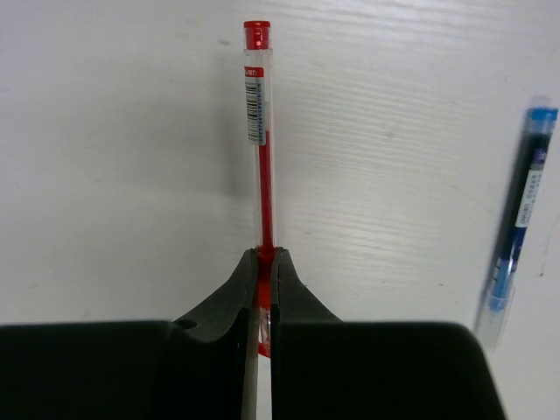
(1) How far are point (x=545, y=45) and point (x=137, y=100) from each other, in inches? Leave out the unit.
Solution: 7.5
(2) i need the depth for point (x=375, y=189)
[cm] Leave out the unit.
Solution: 18.2
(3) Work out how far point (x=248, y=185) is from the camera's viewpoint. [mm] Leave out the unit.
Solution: 182
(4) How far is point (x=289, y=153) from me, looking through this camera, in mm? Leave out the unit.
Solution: 175
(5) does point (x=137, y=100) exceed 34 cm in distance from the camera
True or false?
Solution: false
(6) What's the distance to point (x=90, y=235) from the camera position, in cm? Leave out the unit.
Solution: 19.6
